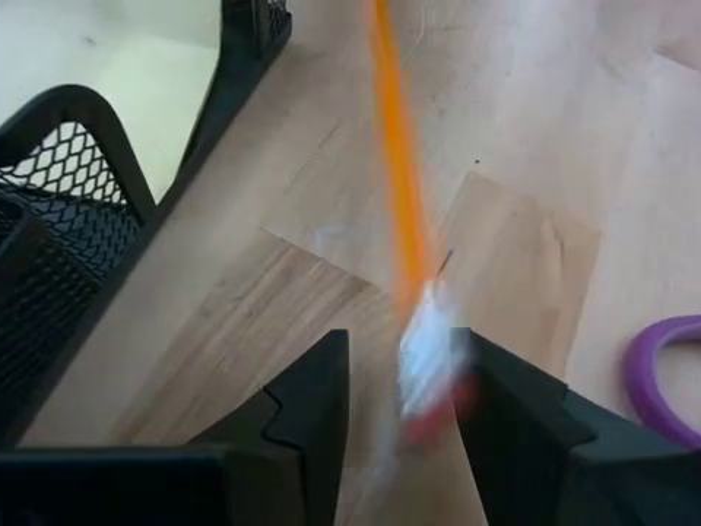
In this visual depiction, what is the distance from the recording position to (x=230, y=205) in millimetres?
127

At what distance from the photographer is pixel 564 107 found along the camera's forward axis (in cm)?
15.8

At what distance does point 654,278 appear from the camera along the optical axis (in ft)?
0.432

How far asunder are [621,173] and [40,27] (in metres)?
0.182

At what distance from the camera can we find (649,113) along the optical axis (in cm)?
16.2

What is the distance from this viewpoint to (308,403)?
7.0cm

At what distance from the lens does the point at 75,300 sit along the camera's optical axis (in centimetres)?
9.8

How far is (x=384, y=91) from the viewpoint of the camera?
0.497 ft

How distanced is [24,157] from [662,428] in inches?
5.51

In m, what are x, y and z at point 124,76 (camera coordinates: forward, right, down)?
(0.136, -0.065, -0.053)

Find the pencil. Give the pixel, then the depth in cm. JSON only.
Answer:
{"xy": [400, 192], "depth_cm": 13.5}

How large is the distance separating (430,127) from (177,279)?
0.286 feet

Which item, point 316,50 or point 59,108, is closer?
point 59,108

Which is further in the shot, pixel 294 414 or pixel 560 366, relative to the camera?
pixel 560 366

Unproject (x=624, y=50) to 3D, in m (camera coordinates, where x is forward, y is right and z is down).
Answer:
(0.175, 0.103, -0.080)

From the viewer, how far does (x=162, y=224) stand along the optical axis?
121mm

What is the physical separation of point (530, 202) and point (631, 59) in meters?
0.085

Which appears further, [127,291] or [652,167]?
[652,167]
